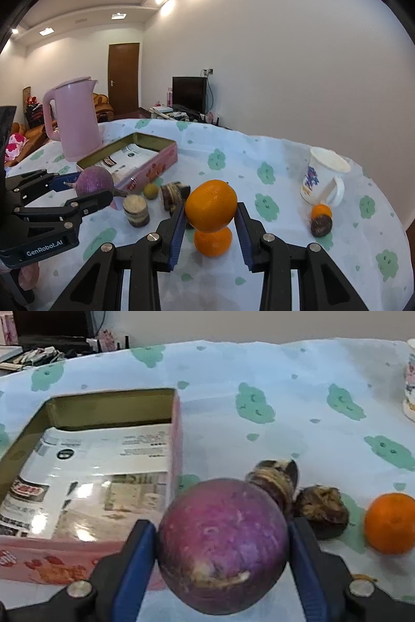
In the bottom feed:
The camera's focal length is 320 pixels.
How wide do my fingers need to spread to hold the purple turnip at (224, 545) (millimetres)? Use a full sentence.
The estimated width of the purple turnip at (224, 545) is 46 mm.
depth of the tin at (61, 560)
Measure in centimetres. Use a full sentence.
The tin at (61, 560) has a depth from the camera of 16.9 cm.
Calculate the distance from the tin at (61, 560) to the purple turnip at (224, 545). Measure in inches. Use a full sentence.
Going straight from the tin at (61, 560) to the purple turnip at (224, 545) covers 5.0 in.
